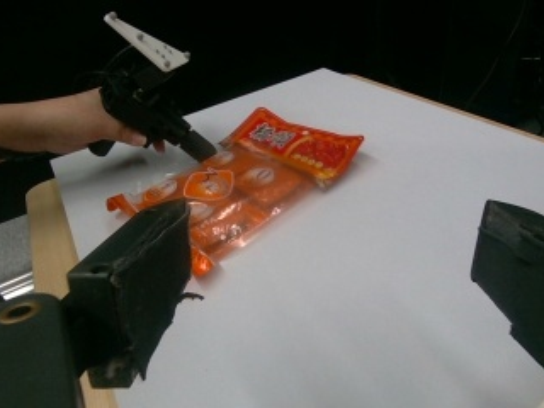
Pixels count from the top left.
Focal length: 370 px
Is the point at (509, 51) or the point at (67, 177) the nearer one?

The point at (67, 177).

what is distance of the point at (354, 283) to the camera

0.30 metres.

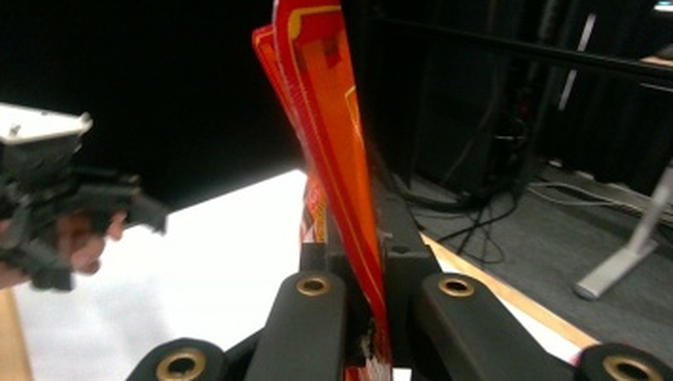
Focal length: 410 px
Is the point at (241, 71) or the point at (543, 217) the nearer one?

The point at (241, 71).

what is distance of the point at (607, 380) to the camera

0.05 metres.

